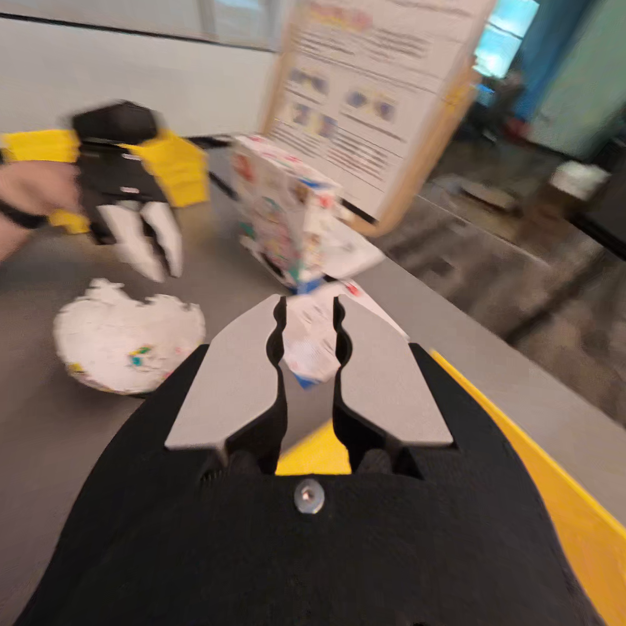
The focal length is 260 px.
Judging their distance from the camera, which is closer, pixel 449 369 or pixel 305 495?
pixel 305 495

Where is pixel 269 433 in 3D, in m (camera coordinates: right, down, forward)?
(-0.012, 0.033, 0.072)

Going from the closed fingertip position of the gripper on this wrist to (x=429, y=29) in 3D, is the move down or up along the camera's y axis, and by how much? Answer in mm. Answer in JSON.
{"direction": "up", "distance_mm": 327}

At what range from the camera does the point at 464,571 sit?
0.135 ft

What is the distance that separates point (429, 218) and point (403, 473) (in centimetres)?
270.2

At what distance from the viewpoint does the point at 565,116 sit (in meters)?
4.421

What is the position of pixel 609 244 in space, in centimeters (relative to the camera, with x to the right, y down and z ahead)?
(66.0, -15.3, 58.5)

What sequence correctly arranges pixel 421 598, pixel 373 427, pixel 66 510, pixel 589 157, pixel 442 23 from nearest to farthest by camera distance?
pixel 421 598, pixel 373 427, pixel 66 510, pixel 442 23, pixel 589 157

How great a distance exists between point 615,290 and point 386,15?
285.7cm

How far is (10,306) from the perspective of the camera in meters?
0.367

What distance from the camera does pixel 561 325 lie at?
166.7cm

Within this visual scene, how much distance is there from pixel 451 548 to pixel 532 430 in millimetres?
453

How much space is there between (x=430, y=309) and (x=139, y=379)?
47.2 cm

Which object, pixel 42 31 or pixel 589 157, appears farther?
pixel 589 157

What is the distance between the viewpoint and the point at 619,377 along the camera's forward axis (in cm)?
145.0

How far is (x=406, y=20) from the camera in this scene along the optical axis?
32.4 centimetres

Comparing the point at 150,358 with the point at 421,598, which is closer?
the point at 421,598

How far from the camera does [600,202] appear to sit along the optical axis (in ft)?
1.940

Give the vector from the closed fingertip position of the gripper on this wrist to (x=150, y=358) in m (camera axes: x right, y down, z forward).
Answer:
(-0.197, 0.062, 0.176)

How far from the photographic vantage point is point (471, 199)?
2854 millimetres

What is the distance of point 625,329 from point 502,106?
4246mm

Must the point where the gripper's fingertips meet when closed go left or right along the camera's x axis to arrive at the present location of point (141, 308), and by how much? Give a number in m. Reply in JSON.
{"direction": "left", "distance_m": 0.223}

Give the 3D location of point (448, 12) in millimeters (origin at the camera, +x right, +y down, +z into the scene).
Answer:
(154, -340, 298)

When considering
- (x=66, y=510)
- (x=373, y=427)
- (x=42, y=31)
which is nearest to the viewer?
(x=373, y=427)

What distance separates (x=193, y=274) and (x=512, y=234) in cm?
290.9

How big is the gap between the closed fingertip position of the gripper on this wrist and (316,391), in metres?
0.240

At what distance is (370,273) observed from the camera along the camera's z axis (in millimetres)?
547
